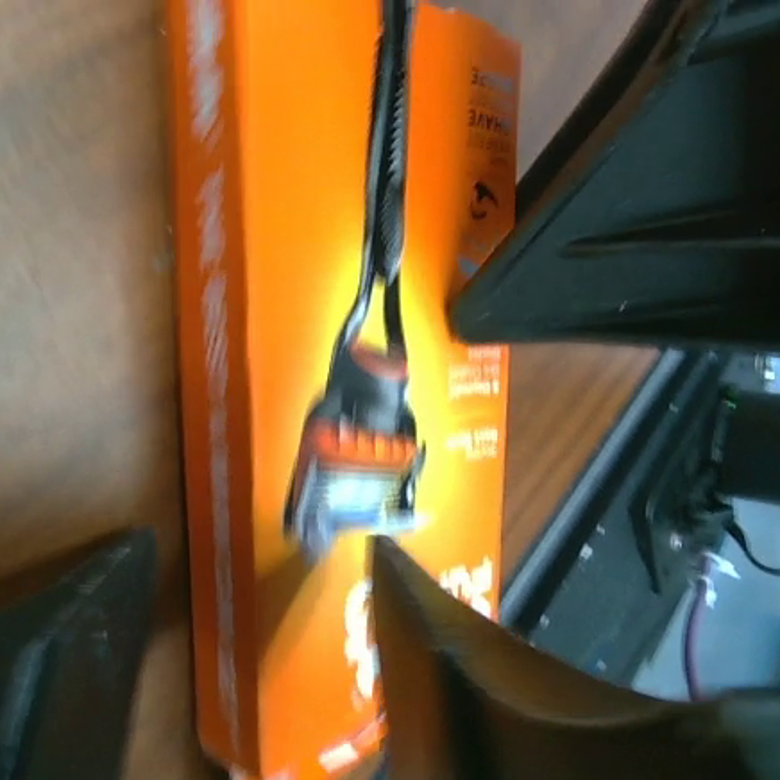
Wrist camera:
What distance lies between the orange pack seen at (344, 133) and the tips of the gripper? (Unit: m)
Approx. 0.090 m

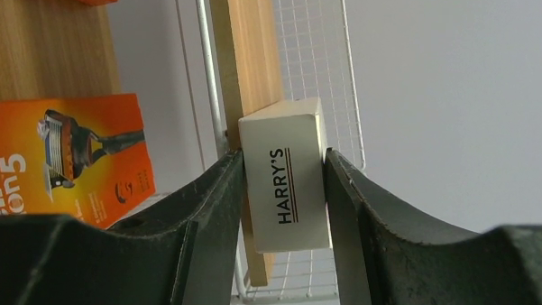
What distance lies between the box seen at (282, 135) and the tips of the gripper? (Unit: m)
Approx. 0.016 m

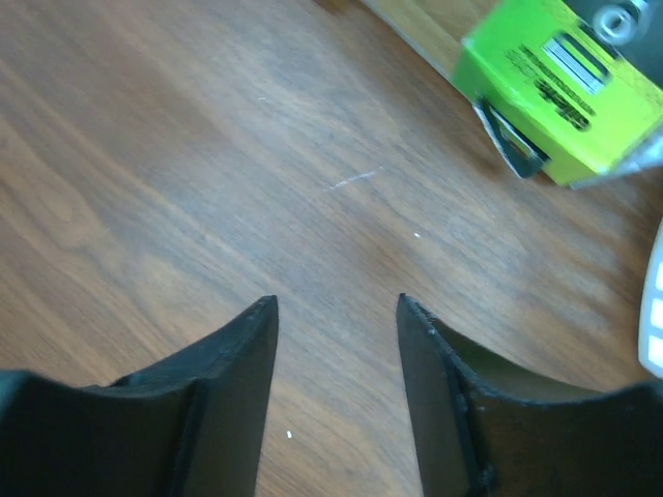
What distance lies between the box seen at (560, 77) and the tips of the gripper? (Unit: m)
Approx. 0.166 m

